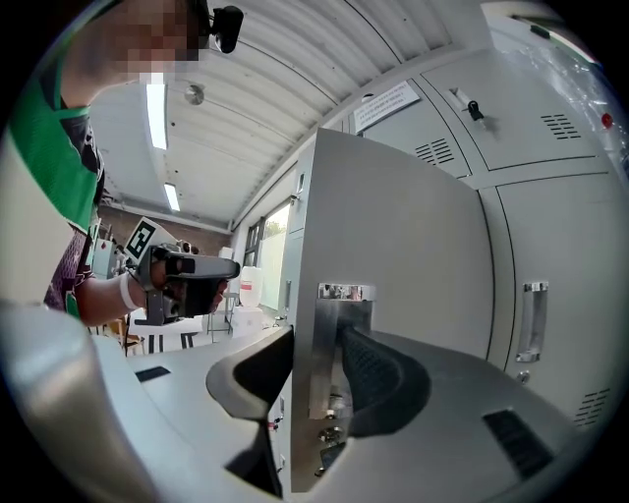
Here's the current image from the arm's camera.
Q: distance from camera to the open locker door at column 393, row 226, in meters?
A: It's roughly 0.106 meters from the lens.
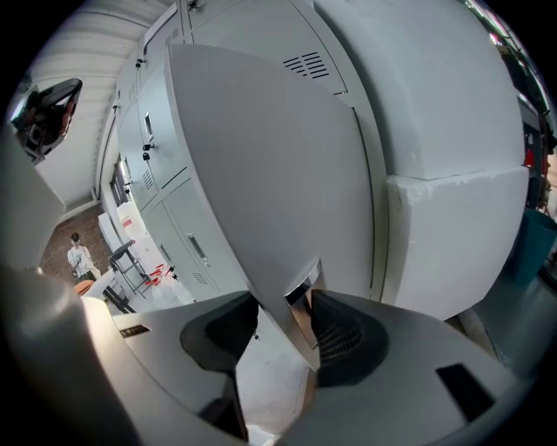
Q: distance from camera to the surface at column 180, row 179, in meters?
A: It's roughly 0.305 meters from the lens.
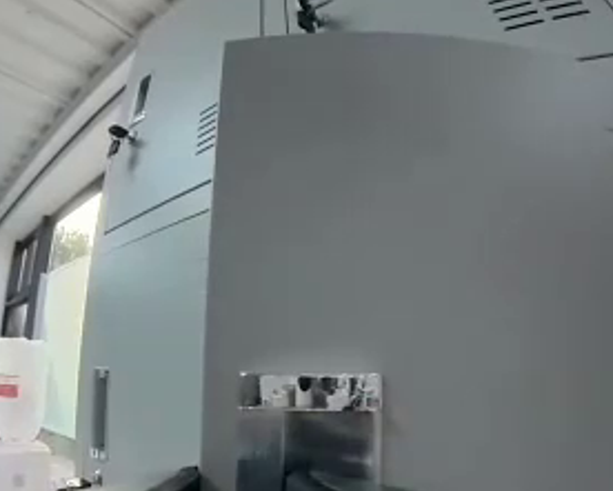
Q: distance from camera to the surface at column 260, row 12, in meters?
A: It's roughly 0.373 meters from the lens.
